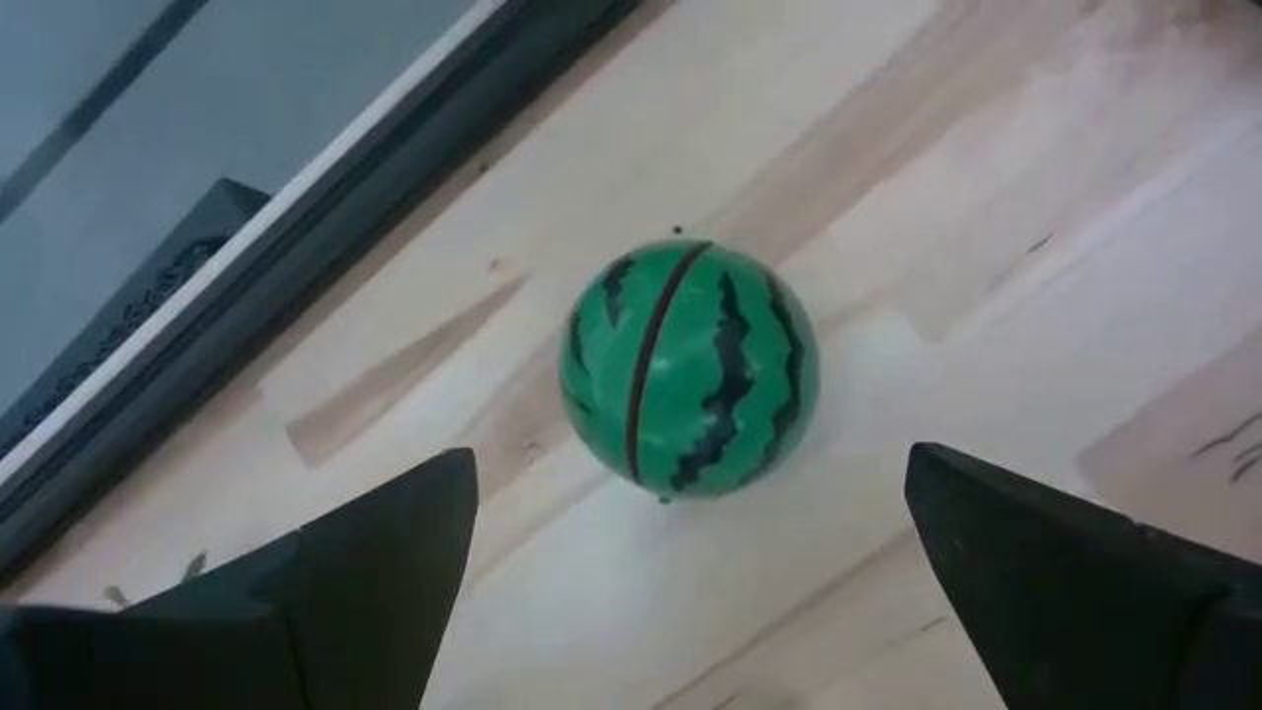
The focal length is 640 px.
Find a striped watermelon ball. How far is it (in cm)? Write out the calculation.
Position in the image: (689, 369)
Endpoints: (598, 277), (779, 459)
Apparent size = √((779 − 598)² + (459 − 277)²) = 257 px
Real size ≈ 5.8 cm
Depth = focal length × real size ÷ apparent size = 640 × 5.8 ÷ 257 = 14.4 cm
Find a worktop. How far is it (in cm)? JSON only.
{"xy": [1026, 180], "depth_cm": 17.5}
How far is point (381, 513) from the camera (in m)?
0.078
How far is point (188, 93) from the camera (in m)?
1.291
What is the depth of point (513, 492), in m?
0.206
